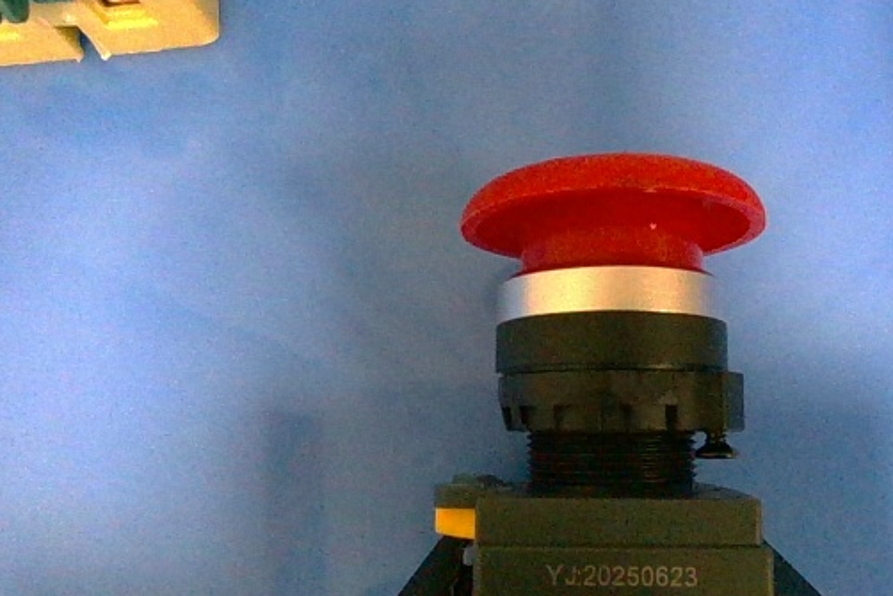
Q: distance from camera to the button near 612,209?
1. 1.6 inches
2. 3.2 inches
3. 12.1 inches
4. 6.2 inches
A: 2
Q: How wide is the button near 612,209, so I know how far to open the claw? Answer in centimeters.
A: 1.2 centimeters
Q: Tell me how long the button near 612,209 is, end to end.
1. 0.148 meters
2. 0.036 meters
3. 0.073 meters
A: 2
